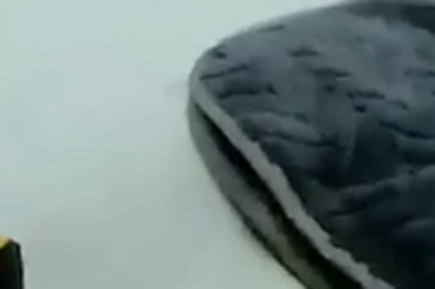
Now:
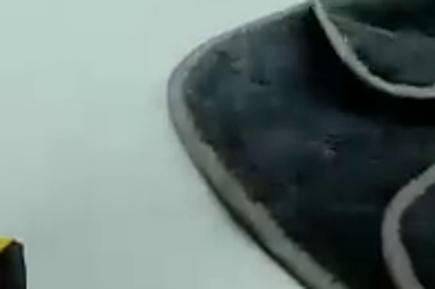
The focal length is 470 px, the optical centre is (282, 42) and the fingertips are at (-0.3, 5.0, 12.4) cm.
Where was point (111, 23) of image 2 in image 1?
[127, 34]
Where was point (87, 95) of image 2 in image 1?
[101, 104]
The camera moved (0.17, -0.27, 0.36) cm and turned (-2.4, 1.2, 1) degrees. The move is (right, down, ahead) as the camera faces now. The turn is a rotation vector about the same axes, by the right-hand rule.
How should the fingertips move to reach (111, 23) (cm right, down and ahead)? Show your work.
Match in image 1: (127, 34)
Lens distortion: small
Without the rotation = (127, 34) rotated by (2.4, -1.2, -1) degrees = (115, 17)
Disparity in y = 17 − 23 = -6 px, too small to triangulate
Depth ≈ 24.4 cm
Right of the camera ≈ -9.3 cm
Down from the camera ≈ -1.1 cm
Offset = (right, down, depth) − fingertips = (-9.3, -1.1, 24.4) − (-0.3, 5.0, 12.4) = (-9.0, -6.1, 12.0) cm
Between the fingers? no
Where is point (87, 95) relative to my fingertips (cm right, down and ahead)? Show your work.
Match in image 1: (101, 104)
Lens distortion: too large to triangulate
Depth ≈ 19.7 cm
Right of the camera ≈ -8.8 cm
Down from the camera ≈ 2.4 cm
Offset = (right, down, depth) − fingertips = (-8.8, 2.4, 19.7) − (-0.3, 5.0, 12.4) = (-8.5, -2.6, 7.3) cm
Between the fingers? no
